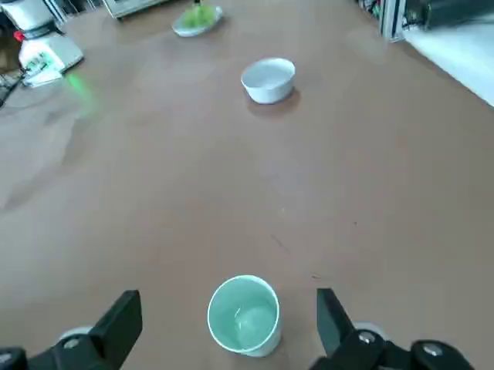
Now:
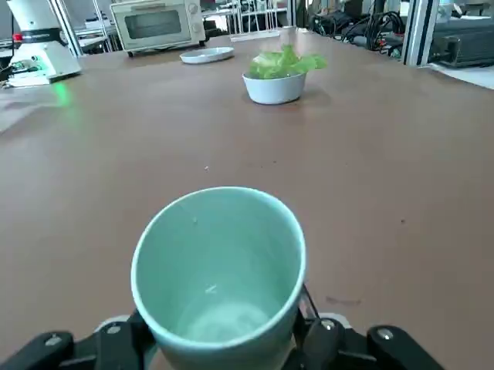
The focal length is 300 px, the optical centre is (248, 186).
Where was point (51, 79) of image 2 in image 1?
[62, 72]
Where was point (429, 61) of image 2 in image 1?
[404, 25]
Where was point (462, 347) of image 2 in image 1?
[371, 295]
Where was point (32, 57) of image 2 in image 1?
[40, 54]
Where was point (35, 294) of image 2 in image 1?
[164, 288]
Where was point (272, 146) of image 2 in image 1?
[274, 157]
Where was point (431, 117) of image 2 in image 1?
[391, 114]
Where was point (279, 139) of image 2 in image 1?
[278, 149]
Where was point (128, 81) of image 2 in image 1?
[135, 70]
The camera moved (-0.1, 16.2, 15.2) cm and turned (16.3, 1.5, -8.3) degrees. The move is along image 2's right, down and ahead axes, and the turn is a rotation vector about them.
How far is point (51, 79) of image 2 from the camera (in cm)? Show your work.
Same point in image 1: (62, 72)
Lens distortion: small
Without the rotation = (62, 72) rotated by (-16.3, -1.5, 8.3) degrees = (77, 137)
Shift in y = 137 - 79 = 58 px
Pixels from centre = 137 - 186 = -49 px
Depth = (focal length · move down - pixels from centre · move ahead) / shift = (300 · 16.2 - (-49) · 15.2) / 58 = (4860 - (-744.8)) / 58 = 5604.8 / 58 = 96.6 cm
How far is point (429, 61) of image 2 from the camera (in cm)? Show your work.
Same point in image 1: (404, 25)
Lens distortion: small
Without the rotation = (404, 25) rotated by (-16.3, -1.5, 8.3) degrees = (394, 144)
Shift in y = 144 - 61 = 83 px
Pixels from centre = 144 - 186 = -42 px
Depth = (focal length · move down - pixels from centre · move ahead) / shift = (300 · 16.2 - (-42) · 15.2) / 83 = (4860 - (-638.4)) / 83 = 5498.4 / 83 = 66.2 cm
